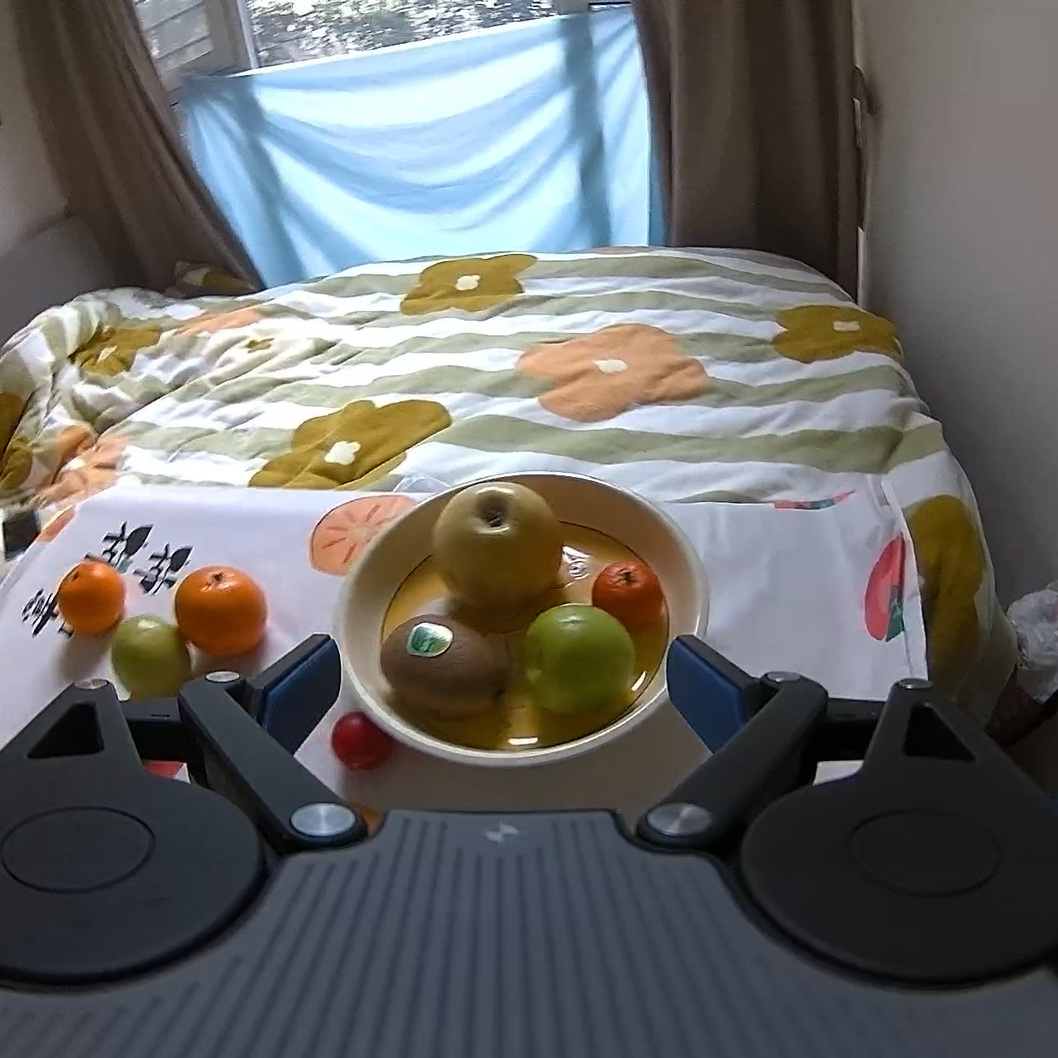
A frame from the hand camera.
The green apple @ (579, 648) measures 5.1 centimeters across.
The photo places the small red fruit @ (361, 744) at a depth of 27.5 centimeters.
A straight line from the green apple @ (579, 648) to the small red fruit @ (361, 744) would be 11.6 centimeters long.
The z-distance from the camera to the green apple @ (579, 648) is 26.5 centimeters.
